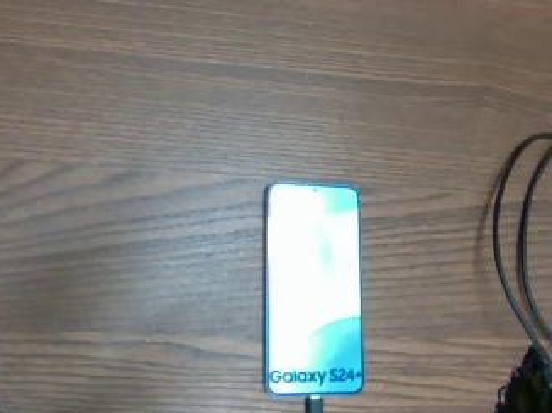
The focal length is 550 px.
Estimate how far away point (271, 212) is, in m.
0.419
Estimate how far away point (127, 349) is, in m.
0.385
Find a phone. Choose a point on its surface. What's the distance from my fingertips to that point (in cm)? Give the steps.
Where the fingertips would meet: pixel (250, 392), depth ≈ 9.5 cm
Phone: pixel (312, 212), depth ≈ 42.5 cm
Forward = object depth - fingertip depth = 42.5 - 9.5 = 33.0 cm
Right of the fingertips ≈ 4.5 cm
Down from the fingertips ≈ -2.2 cm
Straight-line distance = sqrt(forward^2 + right^2 + down^2) = sqrt(33.0^2 + 4.5^2 + (-2.2)^2) = 33.4 cm
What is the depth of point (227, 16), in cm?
45.0
